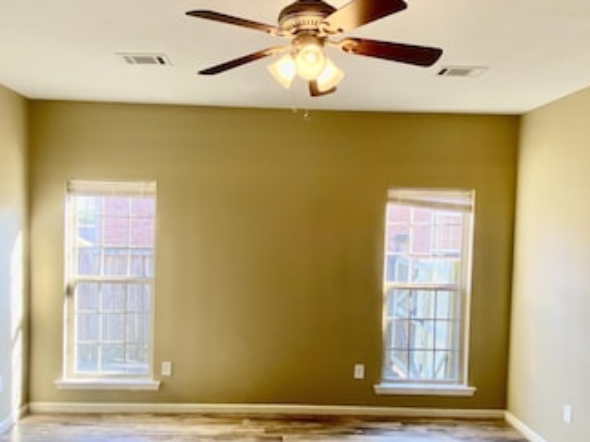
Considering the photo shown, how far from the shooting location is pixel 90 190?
445 centimetres

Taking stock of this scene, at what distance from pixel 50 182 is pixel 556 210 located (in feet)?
13.4

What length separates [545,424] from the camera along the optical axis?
13.0ft

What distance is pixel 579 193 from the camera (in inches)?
145

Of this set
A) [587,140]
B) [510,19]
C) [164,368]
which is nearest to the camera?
[510,19]

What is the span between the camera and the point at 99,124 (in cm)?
440

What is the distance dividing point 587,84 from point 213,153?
282 cm

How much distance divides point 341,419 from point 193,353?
140 cm

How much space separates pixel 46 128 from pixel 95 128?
41cm

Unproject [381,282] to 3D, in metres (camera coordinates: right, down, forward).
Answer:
(0.75, 0.55, 4.58)

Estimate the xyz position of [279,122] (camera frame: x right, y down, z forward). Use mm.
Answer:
(-144, -837, 4533)

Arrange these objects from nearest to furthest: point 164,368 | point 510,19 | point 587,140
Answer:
1. point 510,19
2. point 587,140
3. point 164,368

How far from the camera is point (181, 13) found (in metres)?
2.46

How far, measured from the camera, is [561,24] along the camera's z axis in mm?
2557

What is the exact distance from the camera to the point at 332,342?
179 inches

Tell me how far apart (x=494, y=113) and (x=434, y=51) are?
298 centimetres

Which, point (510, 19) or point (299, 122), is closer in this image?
point (510, 19)

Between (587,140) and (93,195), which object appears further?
(93,195)

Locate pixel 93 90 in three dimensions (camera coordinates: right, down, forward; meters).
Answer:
(-1.55, -0.99, 3.98)

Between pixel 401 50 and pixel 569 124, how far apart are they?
251 cm

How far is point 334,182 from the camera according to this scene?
4563mm

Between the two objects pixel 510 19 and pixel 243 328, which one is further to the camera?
pixel 243 328

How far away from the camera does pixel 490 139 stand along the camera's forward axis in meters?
4.62
